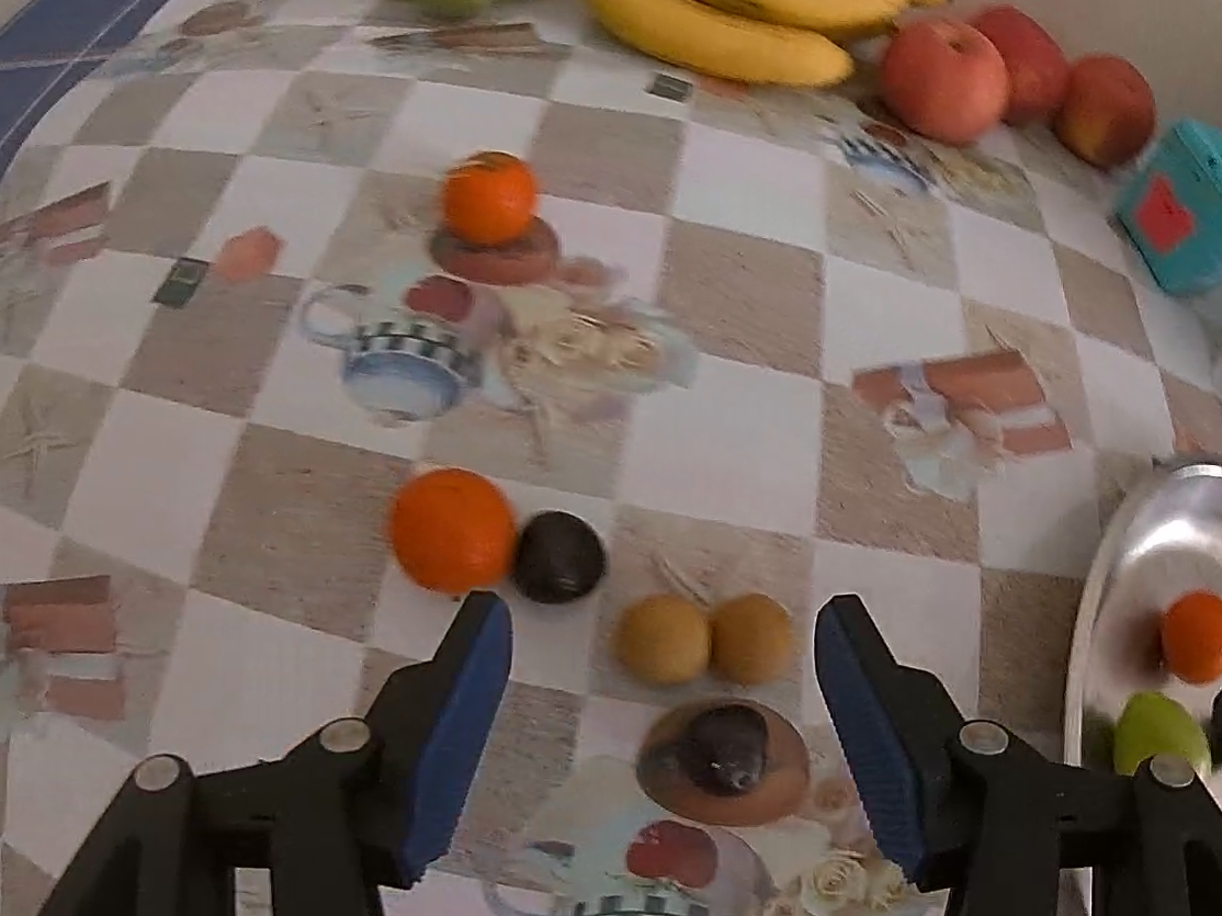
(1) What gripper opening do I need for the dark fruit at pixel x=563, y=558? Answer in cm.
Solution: ~2.6 centimetres
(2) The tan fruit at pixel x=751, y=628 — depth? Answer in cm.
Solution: ~18.4 centimetres
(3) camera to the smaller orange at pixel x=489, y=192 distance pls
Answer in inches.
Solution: ~9.0 inches
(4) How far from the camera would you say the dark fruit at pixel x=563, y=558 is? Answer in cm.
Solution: ~18.6 centimetres
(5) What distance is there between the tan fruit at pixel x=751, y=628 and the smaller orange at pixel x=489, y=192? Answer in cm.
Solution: ~17.3 centimetres
